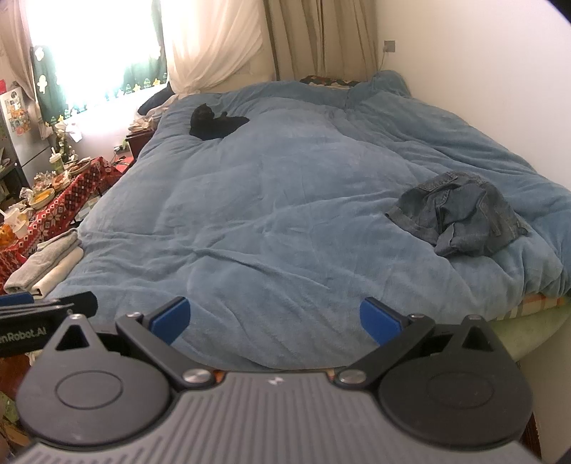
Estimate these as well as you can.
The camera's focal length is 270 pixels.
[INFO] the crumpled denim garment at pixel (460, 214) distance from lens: 0.477 m
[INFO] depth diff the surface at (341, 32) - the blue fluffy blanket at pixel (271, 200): 0.916 m
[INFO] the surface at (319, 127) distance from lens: 1.058 m
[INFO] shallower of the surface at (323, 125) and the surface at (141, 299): The surface at (141, 299)
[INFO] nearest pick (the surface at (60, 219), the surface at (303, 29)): The surface at (60, 219)
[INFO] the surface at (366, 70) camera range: 1.769 m
